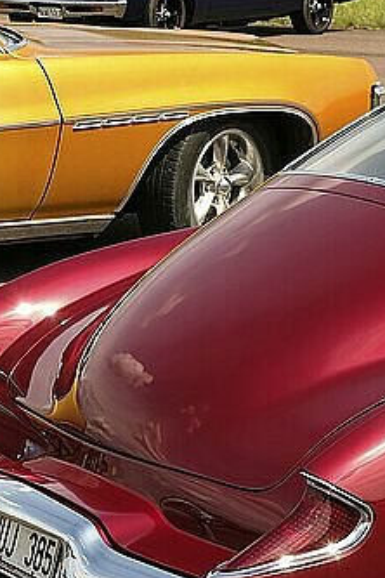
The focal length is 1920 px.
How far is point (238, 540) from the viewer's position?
13.2ft

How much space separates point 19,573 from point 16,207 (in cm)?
367

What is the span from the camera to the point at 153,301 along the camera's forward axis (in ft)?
15.3

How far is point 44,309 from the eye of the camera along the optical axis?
5.11 metres

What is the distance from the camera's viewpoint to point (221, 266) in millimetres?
4680

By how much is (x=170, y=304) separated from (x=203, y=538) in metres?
0.73

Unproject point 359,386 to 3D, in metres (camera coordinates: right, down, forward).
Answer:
(0.36, 0.21, 4.12)

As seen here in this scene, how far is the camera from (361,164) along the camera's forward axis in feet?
16.2

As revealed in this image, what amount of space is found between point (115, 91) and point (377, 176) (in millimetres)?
3218

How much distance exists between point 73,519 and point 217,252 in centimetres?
93

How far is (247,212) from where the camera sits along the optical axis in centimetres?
492

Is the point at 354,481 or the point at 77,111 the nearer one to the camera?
the point at 354,481

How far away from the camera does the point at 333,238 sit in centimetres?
459

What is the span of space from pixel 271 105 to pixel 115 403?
4.08m

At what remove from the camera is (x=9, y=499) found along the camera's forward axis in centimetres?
425

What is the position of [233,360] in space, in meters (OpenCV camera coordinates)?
(0.09, 0.16, 4.30)

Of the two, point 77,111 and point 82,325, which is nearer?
point 82,325

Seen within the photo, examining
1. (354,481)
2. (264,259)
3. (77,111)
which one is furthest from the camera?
(77,111)

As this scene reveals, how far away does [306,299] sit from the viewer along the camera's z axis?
4.41 metres

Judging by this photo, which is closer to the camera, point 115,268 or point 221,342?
point 221,342

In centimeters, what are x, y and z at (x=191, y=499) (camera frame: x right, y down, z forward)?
(0, 45, 412)

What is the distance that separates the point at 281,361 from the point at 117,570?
609mm

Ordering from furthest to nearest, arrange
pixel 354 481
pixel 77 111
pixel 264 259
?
pixel 77 111
pixel 264 259
pixel 354 481
